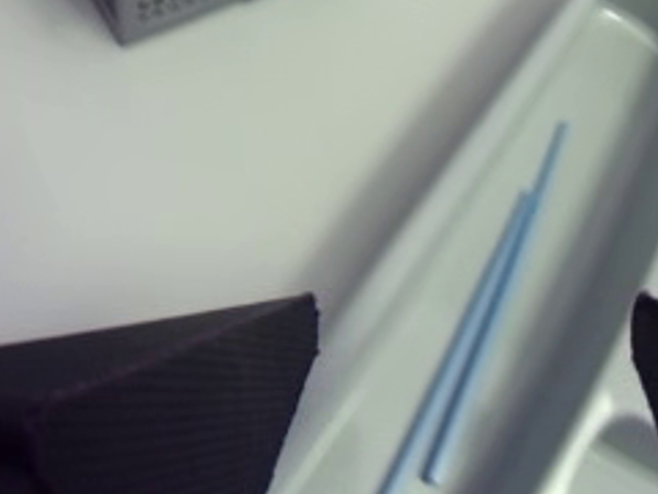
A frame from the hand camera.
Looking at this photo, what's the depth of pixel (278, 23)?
Depth: 275 mm.
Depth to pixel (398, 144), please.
About 264 mm.
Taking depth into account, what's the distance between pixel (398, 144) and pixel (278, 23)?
Just about 80 mm.
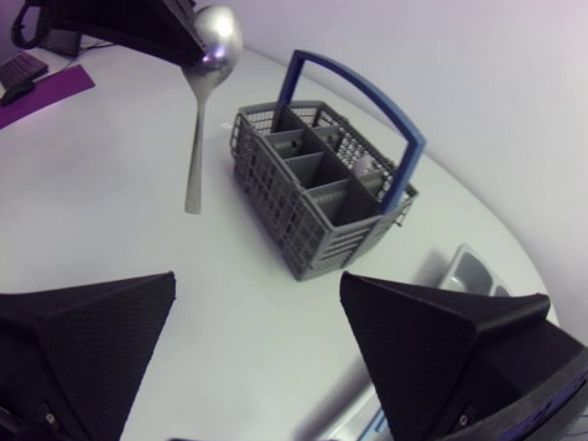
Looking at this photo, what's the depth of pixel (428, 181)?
Depth: 568 mm.
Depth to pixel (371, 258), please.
About 399 mm.
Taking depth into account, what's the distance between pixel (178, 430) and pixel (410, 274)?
Just about 366 mm.
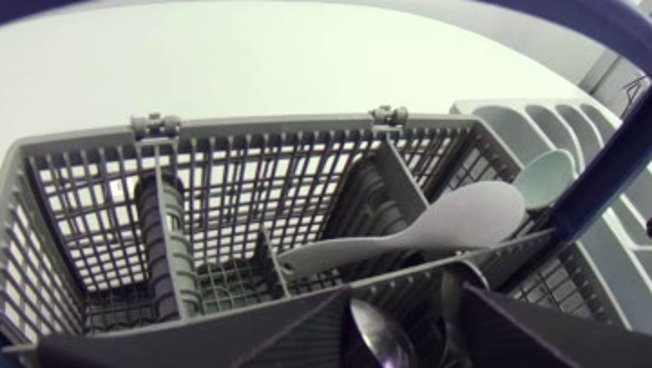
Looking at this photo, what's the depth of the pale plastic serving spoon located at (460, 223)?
Depth: 136 mm.
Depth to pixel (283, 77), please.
About 385 mm.
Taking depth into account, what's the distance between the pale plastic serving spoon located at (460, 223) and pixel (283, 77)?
Just about 289 mm.
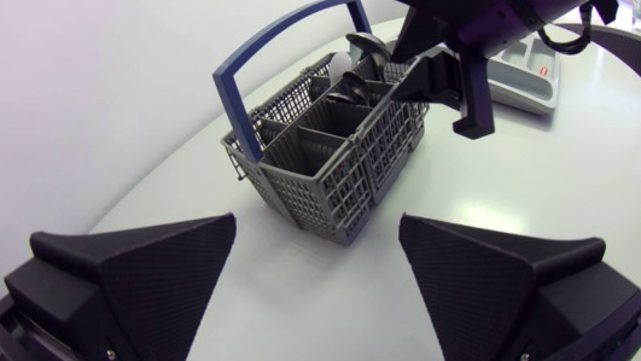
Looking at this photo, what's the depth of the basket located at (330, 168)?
Depth: 218 mm.
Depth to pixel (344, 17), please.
About 787 mm.
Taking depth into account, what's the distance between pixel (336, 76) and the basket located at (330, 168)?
Just about 149 mm.
